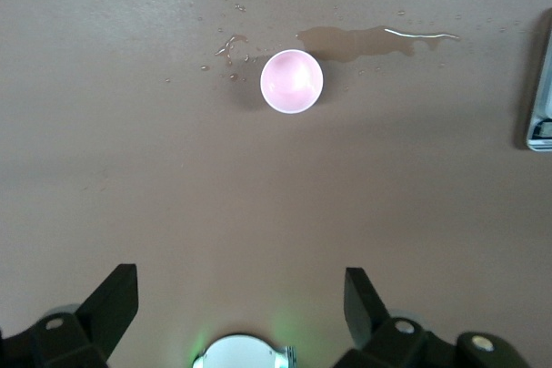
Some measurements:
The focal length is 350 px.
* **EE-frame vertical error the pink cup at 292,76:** Up by 0.140 m.
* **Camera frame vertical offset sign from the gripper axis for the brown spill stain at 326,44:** Up.
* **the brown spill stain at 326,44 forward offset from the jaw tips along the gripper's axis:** 0.349 m.
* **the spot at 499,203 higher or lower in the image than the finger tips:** Higher.
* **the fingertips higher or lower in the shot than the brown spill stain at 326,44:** Lower.
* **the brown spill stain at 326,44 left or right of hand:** Right.
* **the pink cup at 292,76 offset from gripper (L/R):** Right by 0.050 m.
